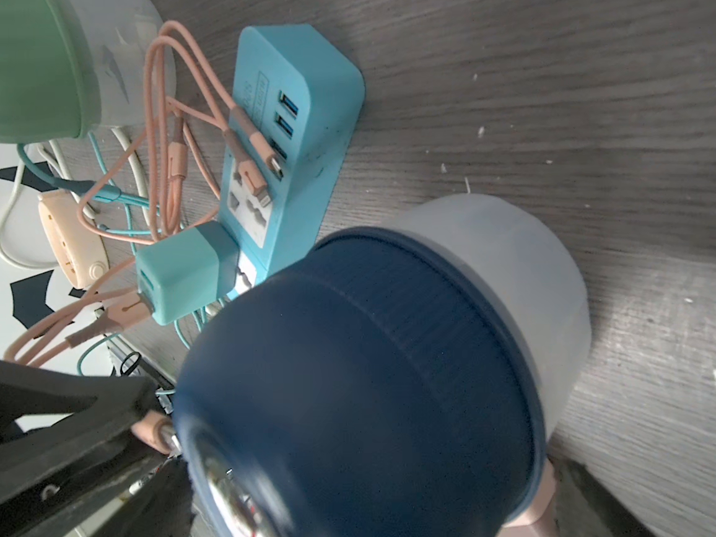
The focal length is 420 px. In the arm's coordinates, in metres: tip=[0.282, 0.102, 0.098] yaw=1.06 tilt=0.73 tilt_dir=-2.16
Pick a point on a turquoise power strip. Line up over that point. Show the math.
Turquoise power strip: pixel (298, 86)
Spot straight below the gripper: (392, 480)
Offset right in the image ≈ -0.098 m
Offset up in the image ≈ 0.071 m
Image right, in the arm's axes = (cos(yaw), sin(yaw)) = (cos(1.06), sin(1.06)) = (0.489, 0.872)
Image up, in the arm's axes = (-sin(yaw), cos(yaw)) = (-0.872, 0.489)
Move = offset right × image right + offset up × image up = -0.098 × (0.489, 0.872) + 0.071 × (-0.872, 0.489) = (-0.110, -0.051) m
New position = tip + move = (0.282, 0.102) + (-0.110, -0.051) = (0.172, 0.051) m
Distance to move = √((-0.110)² + (-0.051)²) = 0.121 m
Lined up already (within 0.02 m)? 0.121 ≥ 0.02, so no
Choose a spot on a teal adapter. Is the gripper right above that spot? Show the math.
Teal adapter: pixel (186, 266)
Spot straight below the gripper: (392, 480)
Offset right in the image ≈ -0.161 m
Offset up in the image ≈ -0.012 m (measured parallel to the ground, though from here the point appears above the landing spot)
Image right, in the arm's axes = (cos(yaw), sin(yaw)) = (cos(1.06), sin(1.06)) = (0.489, 0.872)
Image up, in the arm's axes = (-sin(yaw), cos(yaw)) = (-0.872, 0.489)
Move = offset right × image right + offset up × image up = -0.161 × (0.489, 0.872) + (-0.012) × (-0.872, 0.489) = (-0.068, -0.146) m
New position = tip + move = (0.282, 0.102) + (-0.068, -0.146) = (0.214, -0.044) m
Distance to move = √((-0.068)² + (-0.146)²) = 0.161 m
Lined up (within 0.02 m)? 0.161 ≥ 0.02, so no
